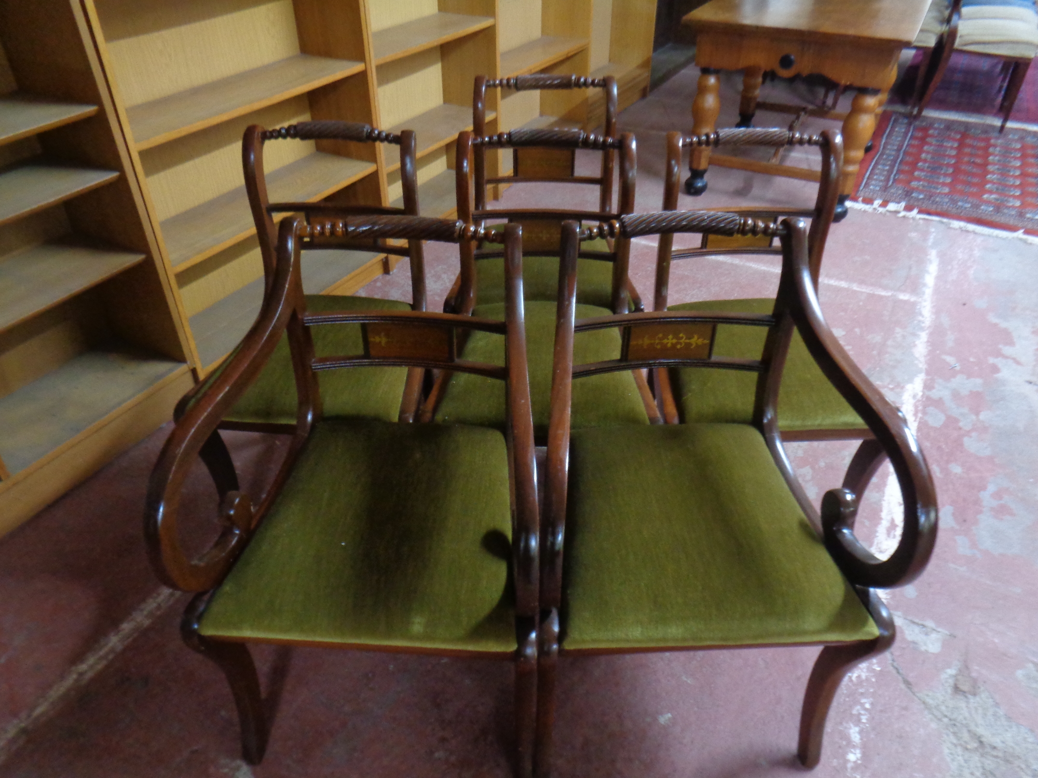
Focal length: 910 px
0.7 feet of clearance, enough for the green velvet seat cushion at x=381, y=543? -> no
Camera distance of the green velvet seat cushion at x=381, y=543 (feet)? Leave out the unit. -> 4.5
